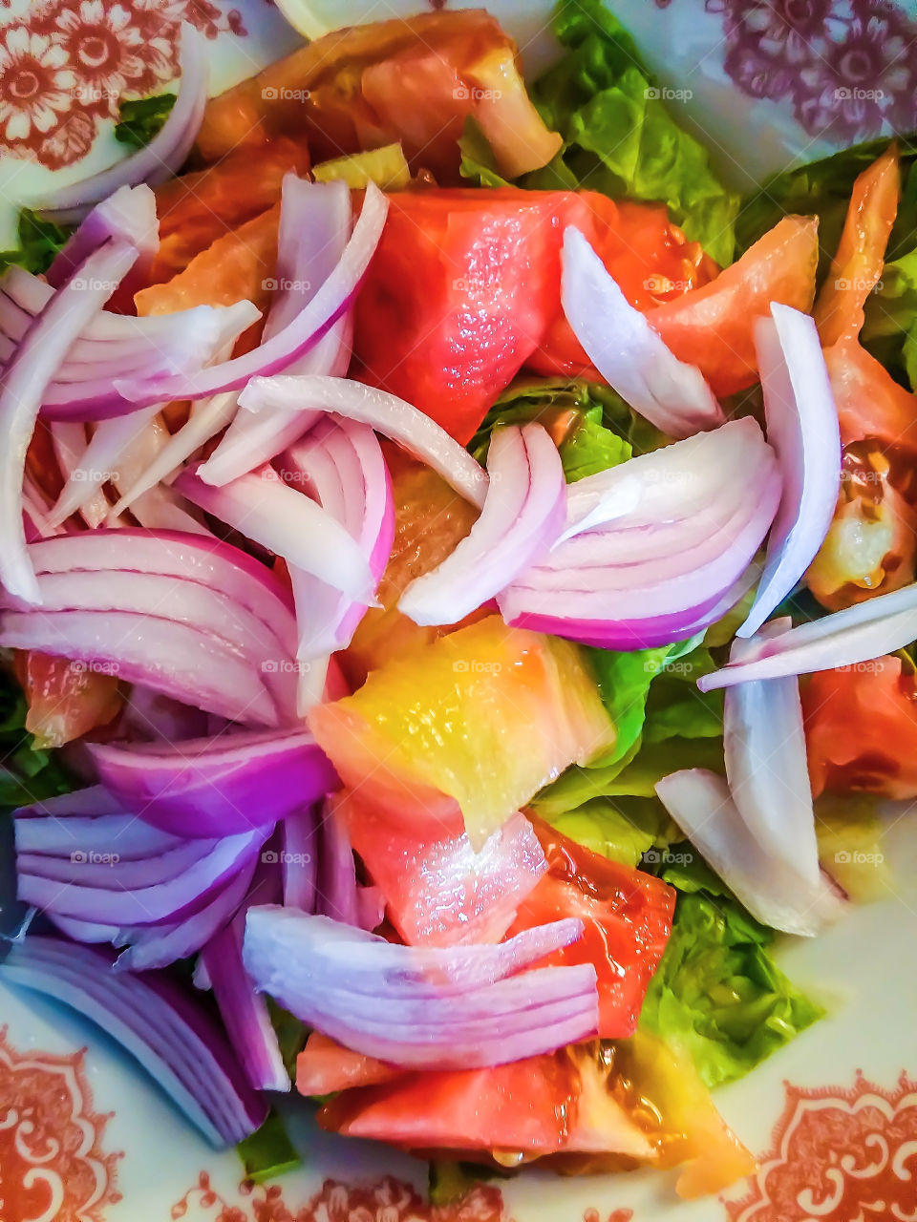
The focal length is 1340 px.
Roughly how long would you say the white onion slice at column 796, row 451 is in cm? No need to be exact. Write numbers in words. Five centimetres
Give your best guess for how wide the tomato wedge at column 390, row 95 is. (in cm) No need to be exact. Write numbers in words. Two centimetres
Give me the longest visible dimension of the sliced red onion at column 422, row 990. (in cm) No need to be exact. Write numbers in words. Five centimetres
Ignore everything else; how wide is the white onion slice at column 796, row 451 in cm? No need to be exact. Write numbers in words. One centimetre
